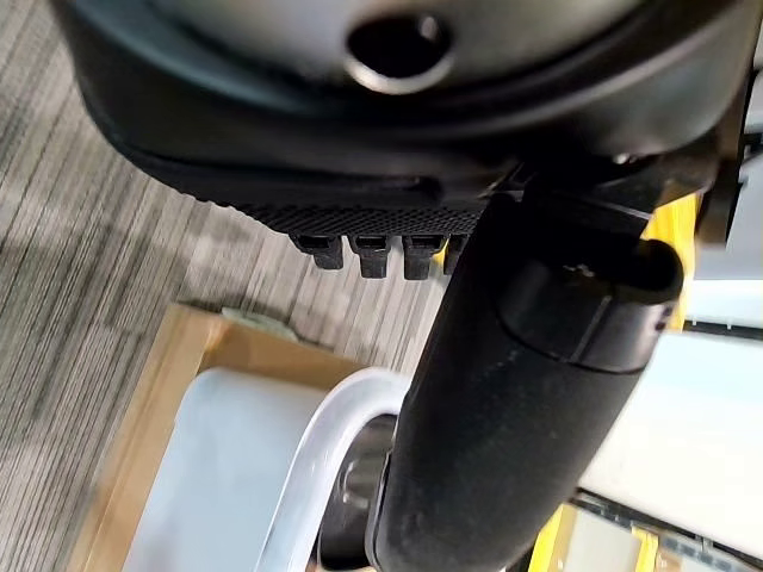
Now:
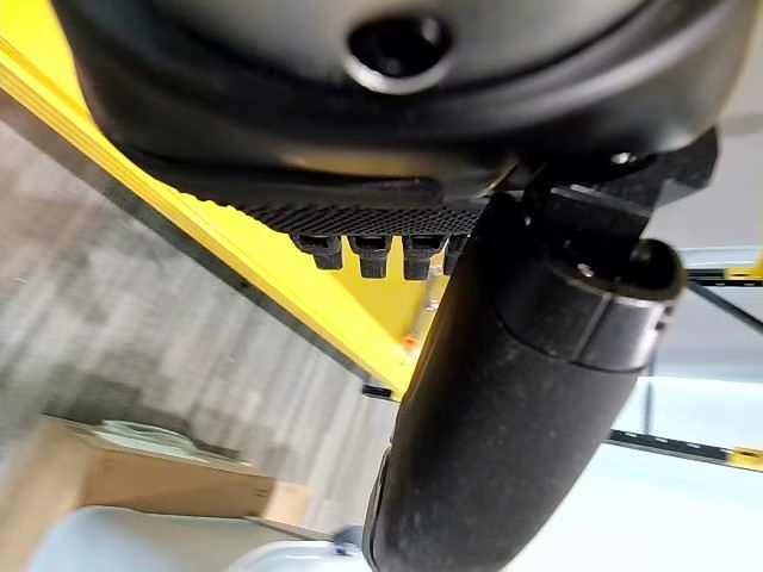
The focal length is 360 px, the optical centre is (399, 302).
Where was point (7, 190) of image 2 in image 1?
hidden
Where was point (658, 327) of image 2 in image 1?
on the gripper
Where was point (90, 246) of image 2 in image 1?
hidden
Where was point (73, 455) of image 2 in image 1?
[198, 330]
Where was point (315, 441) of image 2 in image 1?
[401, 345]
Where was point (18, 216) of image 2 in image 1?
hidden
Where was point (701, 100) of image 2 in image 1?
on the gripper
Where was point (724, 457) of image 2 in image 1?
out of view
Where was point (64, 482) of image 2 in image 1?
[194, 350]
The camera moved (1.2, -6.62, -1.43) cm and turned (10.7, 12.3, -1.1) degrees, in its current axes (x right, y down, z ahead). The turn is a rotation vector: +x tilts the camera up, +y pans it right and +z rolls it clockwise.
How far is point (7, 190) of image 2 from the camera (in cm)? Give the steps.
Same point in image 1: hidden, so can't triangulate
Estimated depth ≈ 44.1 cm
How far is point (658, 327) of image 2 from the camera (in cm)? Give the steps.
Same point in image 1: it moves with the camera, so can't triangulate
Estimated depth ≈ 6.1 cm
